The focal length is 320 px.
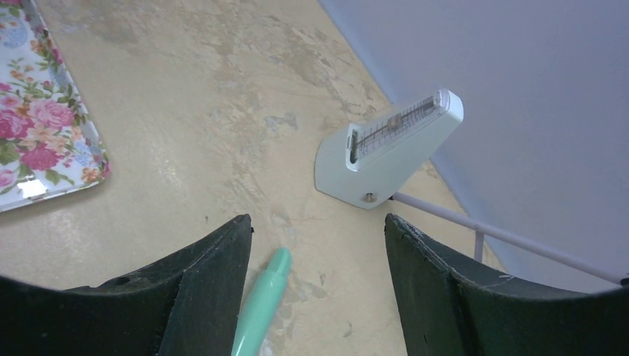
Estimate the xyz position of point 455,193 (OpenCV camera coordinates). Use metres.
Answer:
(0.273, 0.023, 0.648)

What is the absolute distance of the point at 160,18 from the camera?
42.9 centimetres

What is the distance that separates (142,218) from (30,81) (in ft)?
0.564

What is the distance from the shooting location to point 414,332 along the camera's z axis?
104 millimetres

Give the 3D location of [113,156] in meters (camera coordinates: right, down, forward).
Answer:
(-0.214, -0.028, 0.332)

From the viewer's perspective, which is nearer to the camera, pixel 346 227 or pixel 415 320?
pixel 415 320

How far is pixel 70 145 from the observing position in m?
0.310

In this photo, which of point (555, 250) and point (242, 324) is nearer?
point (242, 324)

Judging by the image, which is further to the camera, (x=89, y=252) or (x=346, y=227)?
(x=346, y=227)

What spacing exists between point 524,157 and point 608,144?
0.369 ft

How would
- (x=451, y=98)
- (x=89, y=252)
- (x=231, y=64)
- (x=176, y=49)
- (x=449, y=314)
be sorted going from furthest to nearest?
(x=231, y=64) > (x=176, y=49) > (x=451, y=98) > (x=89, y=252) > (x=449, y=314)

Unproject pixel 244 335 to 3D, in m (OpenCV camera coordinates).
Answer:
(-0.071, 0.144, 0.302)

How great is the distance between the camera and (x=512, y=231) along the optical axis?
626 mm

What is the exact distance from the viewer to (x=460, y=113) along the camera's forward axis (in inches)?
13.65

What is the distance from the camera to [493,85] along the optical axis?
0.545 m

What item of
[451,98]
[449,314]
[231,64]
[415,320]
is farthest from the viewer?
[231,64]

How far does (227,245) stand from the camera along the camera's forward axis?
0.353ft

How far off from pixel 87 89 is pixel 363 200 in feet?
1.184

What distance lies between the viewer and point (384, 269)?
46.5cm

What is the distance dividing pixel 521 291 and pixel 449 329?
20mm

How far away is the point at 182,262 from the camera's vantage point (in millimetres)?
89

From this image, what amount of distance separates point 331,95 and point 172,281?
0.517m
